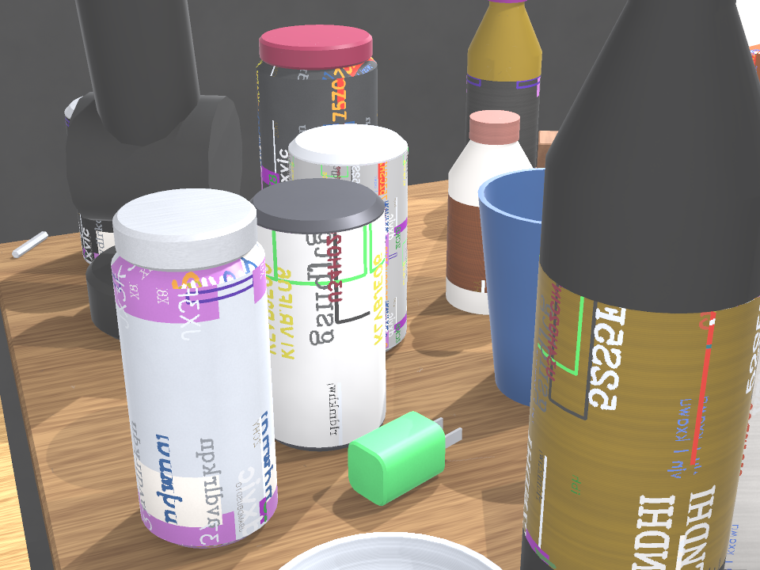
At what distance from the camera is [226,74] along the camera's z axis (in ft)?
3.353

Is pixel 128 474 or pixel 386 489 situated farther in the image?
pixel 128 474

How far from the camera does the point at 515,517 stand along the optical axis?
482 millimetres

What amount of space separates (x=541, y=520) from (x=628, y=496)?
4.0 cm

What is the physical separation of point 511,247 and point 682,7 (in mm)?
224

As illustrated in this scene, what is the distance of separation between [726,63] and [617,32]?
0.034 meters

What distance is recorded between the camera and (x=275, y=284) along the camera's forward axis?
19.47 inches

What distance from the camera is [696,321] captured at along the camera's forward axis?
1.087 ft

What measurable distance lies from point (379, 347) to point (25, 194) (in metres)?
0.583

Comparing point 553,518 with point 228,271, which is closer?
point 553,518

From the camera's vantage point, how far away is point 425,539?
1.390ft

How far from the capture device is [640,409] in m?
0.345

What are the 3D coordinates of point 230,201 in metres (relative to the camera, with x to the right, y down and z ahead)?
(-0.060, -0.034, 0.434)

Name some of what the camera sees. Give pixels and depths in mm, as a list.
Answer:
- jar [196,364]: 420 mm
- plug [398,457]: 483 mm

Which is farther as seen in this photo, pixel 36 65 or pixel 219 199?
pixel 36 65

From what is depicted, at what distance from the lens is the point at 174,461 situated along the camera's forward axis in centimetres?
43.9

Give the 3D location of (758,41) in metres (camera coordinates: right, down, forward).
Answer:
(1.117, -0.719, 3.180)

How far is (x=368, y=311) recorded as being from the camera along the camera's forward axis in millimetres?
507
